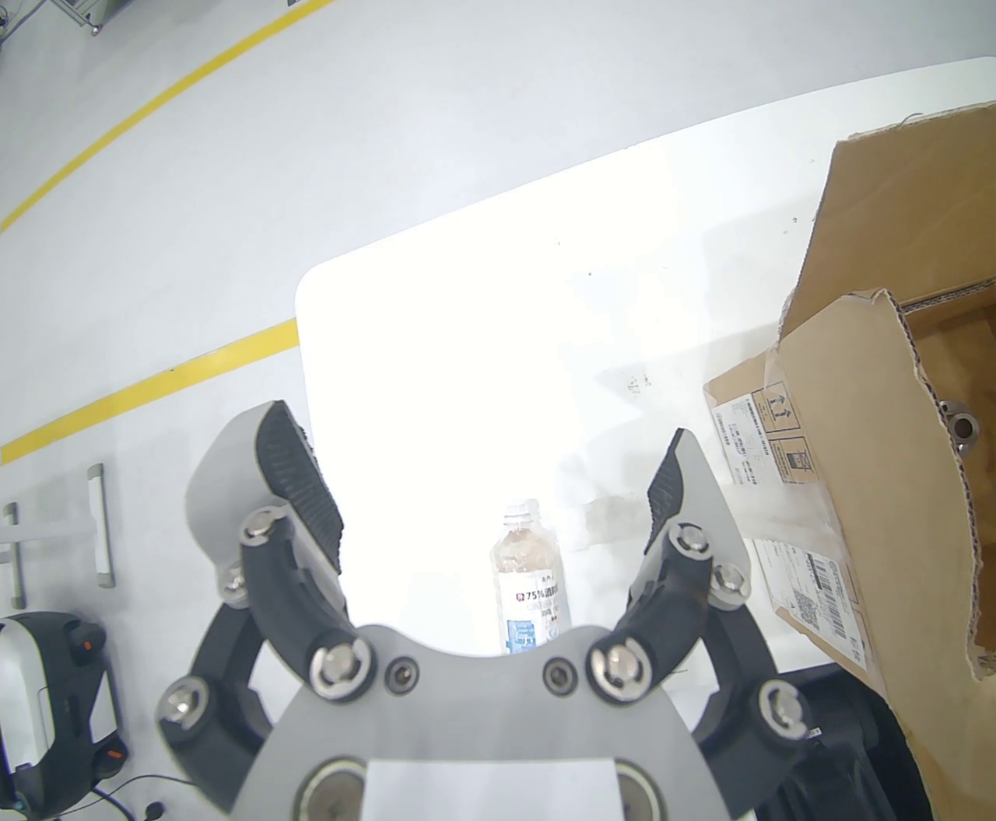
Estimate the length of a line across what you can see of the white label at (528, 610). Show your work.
Actual span ≈ 5.8 cm
Opposite edges: (501, 613), (561, 608)
Span in the image = √((561 − 501)² + (613 − 608)²) = 60 px
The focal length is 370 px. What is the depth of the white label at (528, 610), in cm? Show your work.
Depth = focal length × actual span ÷ span in the image = 370 × 5.8 ÷ 60 = 35.8 cm
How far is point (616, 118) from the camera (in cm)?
105.8
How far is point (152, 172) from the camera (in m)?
1.489
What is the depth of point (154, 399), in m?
1.352
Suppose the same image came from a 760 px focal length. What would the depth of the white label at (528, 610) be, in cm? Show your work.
Depth = focal length × actual span ÷ span in the image = 760 × 5.8 ÷ 60 = 73.5 cm
